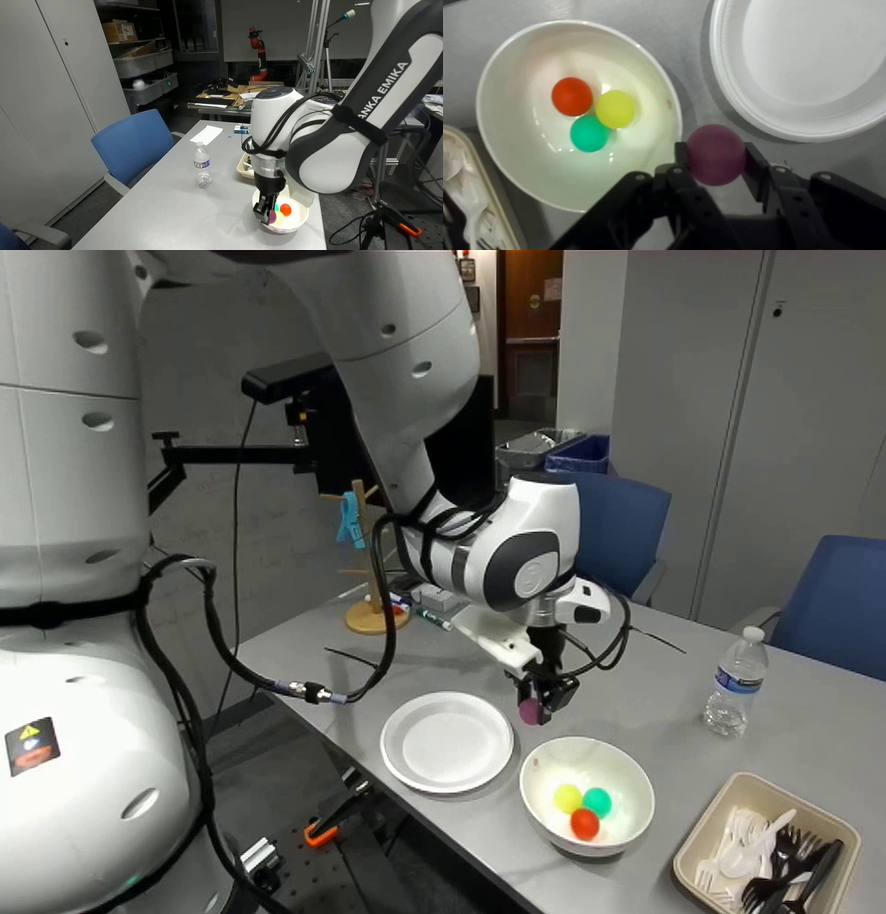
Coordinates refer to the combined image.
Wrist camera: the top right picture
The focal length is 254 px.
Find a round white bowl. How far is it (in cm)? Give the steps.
Position in the image: (512, 138)
Endpoints: (490, 156), (657, 62)
Apparent size = √((657 - 490)² + (156 - 62)²) = 192 px
Real size ≈ 17.4 cm
Depth = focal length · real size / apparent size = 254 · 17.4 / 192 = 23.0 cm
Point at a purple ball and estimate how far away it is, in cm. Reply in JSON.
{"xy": [716, 155], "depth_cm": 15.7}
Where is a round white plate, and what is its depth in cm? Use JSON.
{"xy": [816, 52], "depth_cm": 27.1}
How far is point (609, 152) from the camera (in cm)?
29.3
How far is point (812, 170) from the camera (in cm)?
31.6
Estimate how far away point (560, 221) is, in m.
0.35
